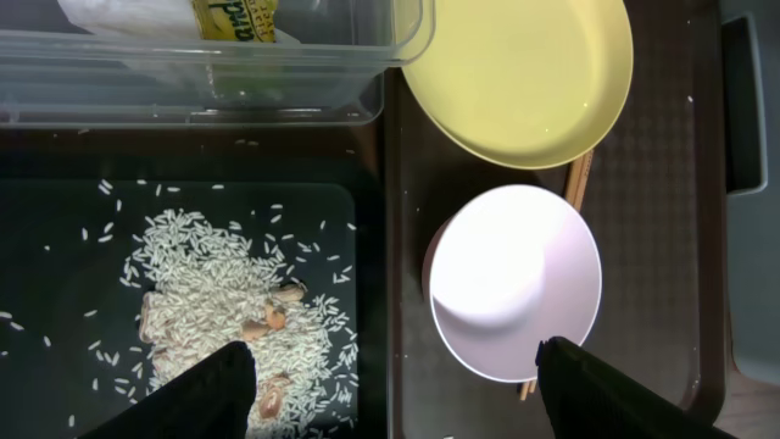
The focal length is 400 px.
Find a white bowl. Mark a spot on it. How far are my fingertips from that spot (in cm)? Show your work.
Where the fingertips would meet: pixel (389, 360), depth ≈ 9.5 cm
White bowl: pixel (513, 264), depth ≈ 28.7 cm
Ahead = object depth - fingertip depth = 28.7 - 9.5 = 19.2 cm
Right of the fingertips ≈ 8.8 cm
Down from the fingertips ≈ -0.2 cm
Total distance = √(ahead² + right² + down²) = √(19.2² + 8.8² + (-0.2)²) = 21.1 cm
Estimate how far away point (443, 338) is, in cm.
25.2
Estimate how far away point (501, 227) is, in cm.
27.9
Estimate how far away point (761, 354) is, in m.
0.328
